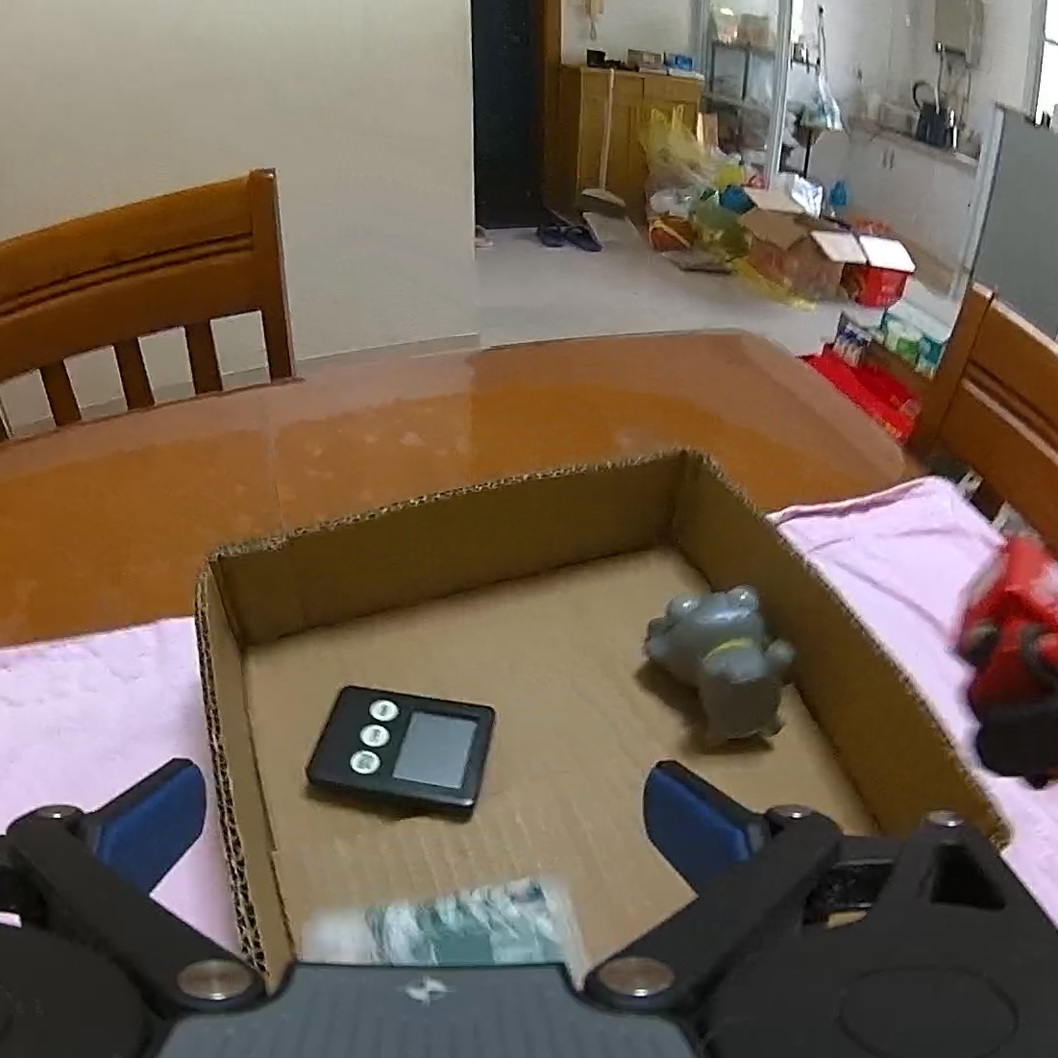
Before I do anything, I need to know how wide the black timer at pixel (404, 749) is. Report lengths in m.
0.066 m
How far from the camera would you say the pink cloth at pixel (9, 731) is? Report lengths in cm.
31.2 cm
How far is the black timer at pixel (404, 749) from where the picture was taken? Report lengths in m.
0.279 m
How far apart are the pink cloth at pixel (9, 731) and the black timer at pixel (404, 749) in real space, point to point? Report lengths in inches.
8.0 in
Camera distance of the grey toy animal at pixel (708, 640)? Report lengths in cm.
27.7 cm
